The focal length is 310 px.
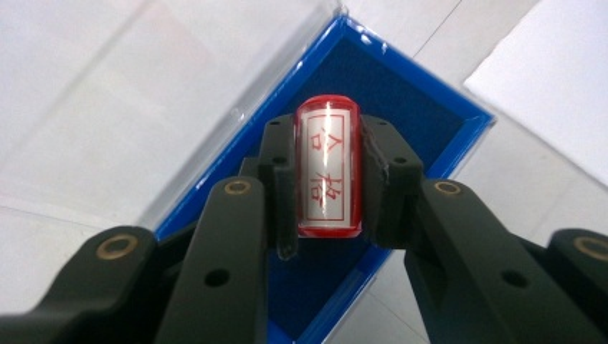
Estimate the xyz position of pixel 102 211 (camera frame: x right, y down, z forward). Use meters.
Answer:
(-0.099, 0.019, 0.152)

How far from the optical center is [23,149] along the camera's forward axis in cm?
16.0

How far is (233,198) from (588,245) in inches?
3.02

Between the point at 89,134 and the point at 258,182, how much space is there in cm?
12.6

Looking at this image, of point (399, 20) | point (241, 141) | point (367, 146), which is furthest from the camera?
point (399, 20)

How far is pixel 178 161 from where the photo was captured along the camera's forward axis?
0.153 m

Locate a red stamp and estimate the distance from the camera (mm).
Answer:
(329, 168), 101 mm

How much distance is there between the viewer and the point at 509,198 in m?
0.141

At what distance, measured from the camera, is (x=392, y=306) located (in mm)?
138

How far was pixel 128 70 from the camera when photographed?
16.2cm

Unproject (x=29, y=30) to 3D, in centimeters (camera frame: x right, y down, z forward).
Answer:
(-15.1, -7.8, 17.0)

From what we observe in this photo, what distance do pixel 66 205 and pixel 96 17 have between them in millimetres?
102

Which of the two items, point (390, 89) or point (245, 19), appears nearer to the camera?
point (390, 89)

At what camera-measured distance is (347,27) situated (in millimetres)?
140

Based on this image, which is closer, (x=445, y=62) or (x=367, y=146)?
(x=367, y=146)

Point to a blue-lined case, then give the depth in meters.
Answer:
(438, 122), 0.133 meters

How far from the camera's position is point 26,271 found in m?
0.150

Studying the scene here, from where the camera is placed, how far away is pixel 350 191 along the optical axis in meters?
0.102
